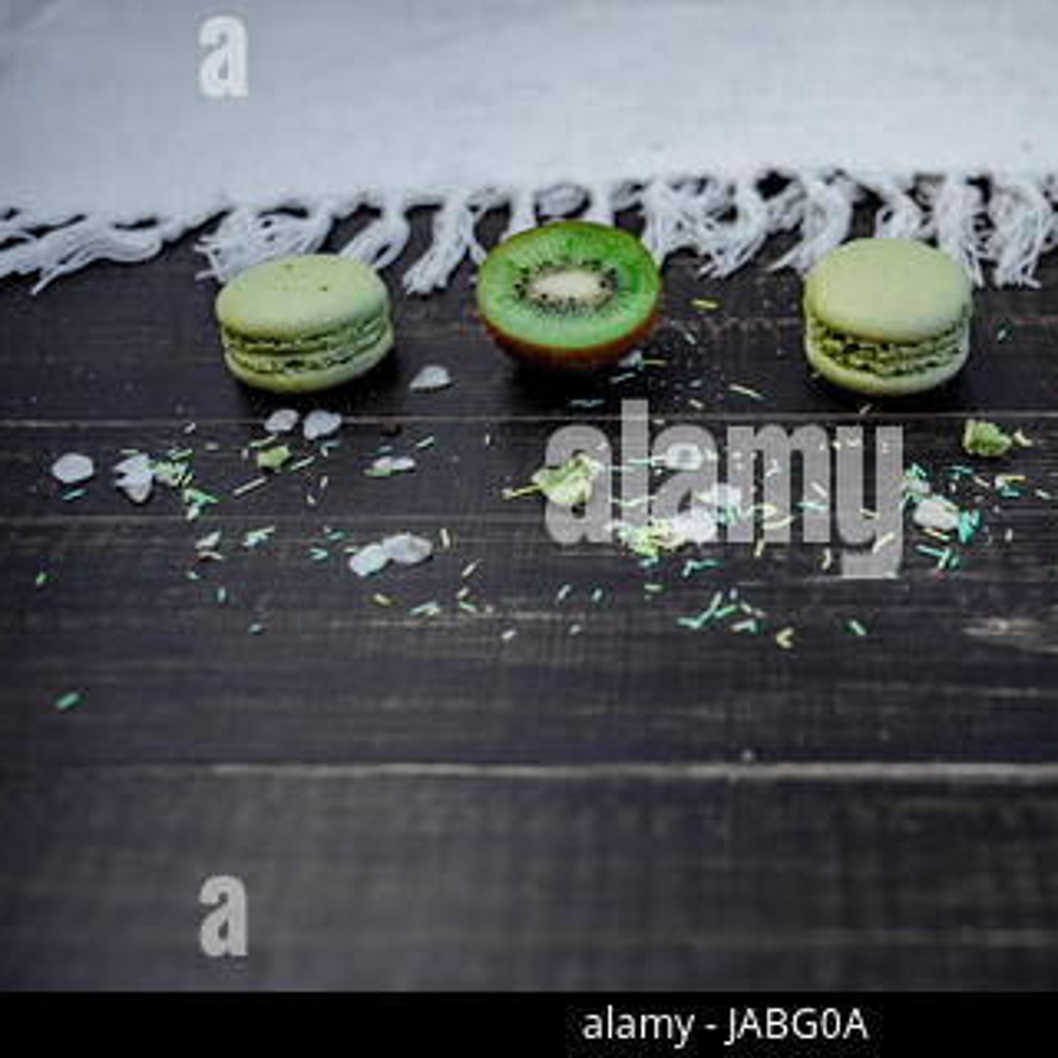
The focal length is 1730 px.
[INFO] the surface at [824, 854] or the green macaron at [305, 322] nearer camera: The surface at [824, 854].
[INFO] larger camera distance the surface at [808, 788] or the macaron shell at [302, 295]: The macaron shell at [302, 295].
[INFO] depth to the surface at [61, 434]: 45.1 cm.
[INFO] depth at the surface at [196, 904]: 35.2 cm.
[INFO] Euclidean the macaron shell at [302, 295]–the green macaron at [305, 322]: 1.0 cm.
